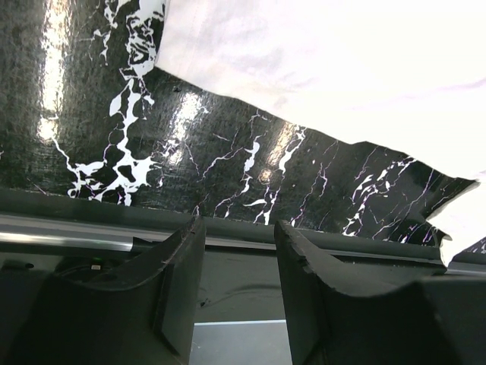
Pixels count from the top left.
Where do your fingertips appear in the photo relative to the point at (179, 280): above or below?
above
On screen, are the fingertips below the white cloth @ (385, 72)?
yes
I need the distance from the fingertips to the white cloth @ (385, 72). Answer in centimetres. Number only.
18.6
